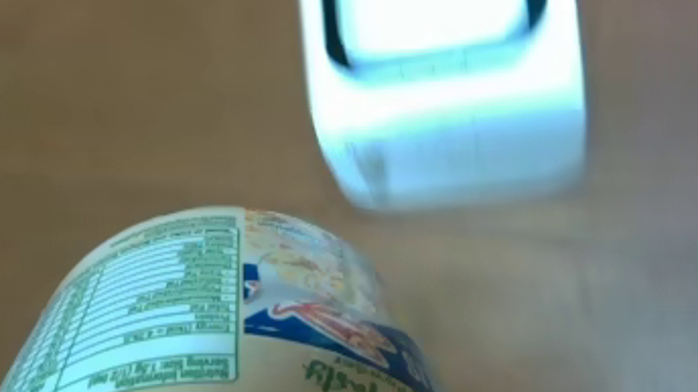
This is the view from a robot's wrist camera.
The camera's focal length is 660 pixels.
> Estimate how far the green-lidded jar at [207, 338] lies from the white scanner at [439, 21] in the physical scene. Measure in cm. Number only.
17.2
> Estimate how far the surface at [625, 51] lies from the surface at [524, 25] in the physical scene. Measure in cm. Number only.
8.2
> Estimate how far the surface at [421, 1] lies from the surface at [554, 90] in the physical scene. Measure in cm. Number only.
5.2
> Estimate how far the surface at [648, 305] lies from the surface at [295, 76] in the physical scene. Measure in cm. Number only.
17.7
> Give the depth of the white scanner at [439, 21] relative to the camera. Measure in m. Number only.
0.225
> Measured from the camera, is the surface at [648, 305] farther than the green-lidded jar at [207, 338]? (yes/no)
yes
